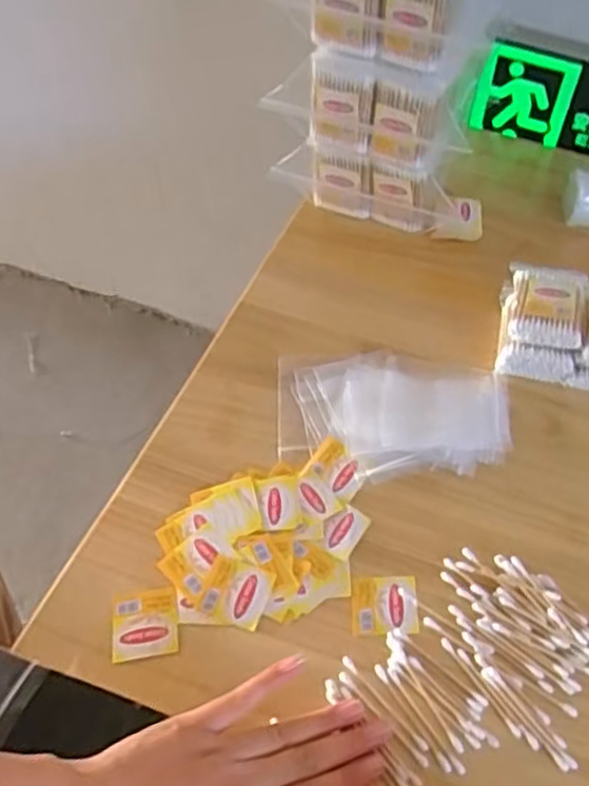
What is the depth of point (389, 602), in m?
0.478
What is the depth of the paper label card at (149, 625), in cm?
46.0
